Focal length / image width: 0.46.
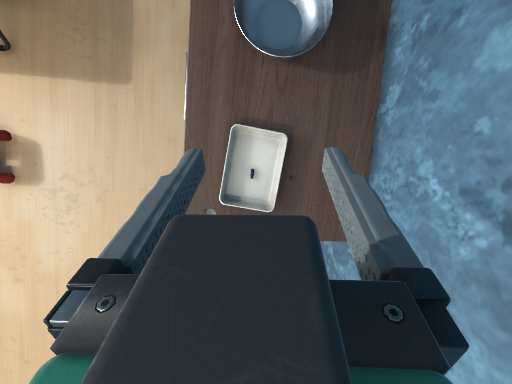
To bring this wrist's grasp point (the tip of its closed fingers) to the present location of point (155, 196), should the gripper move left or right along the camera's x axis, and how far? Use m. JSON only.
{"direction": "left", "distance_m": 0.052}

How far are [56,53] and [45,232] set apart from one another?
2.976 feet

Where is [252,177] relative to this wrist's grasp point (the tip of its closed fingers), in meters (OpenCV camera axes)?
(-0.012, -0.009, 0.366)

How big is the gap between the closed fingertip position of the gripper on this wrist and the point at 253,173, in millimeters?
365

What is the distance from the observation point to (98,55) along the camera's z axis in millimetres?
1203

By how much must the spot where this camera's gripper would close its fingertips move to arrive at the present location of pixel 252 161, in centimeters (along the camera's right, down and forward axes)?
(-1.2, -4.5, 36.8)

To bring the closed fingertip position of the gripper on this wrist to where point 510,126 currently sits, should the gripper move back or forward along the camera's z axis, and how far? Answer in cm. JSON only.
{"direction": "forward", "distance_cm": 10.5}

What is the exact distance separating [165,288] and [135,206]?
4.648ft

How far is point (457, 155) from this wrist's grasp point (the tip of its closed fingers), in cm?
32.3

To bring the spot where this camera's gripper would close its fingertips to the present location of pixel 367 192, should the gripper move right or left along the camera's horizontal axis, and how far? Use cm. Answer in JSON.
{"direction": "right", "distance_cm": 4.7}

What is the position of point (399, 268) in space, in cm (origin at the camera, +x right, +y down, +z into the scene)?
(4.4, 2.4, 7.5)

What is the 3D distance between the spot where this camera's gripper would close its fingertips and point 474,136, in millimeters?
317

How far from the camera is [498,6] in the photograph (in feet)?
0.968

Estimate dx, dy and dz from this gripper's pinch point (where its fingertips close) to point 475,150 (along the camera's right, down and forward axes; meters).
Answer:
(0.275, -0.031, 0.144)

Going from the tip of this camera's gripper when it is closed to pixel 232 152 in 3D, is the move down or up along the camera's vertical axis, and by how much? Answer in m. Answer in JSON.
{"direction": "up", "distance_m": 0.063}

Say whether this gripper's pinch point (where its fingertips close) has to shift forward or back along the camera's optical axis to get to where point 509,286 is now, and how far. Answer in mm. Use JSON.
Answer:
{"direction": "forward", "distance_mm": 95}

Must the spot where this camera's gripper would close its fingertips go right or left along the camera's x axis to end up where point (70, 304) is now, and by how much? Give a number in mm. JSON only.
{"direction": "left", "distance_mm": 57}

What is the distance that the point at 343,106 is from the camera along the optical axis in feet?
1.760

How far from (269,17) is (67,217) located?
4.539 ft

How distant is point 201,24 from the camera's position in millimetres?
499
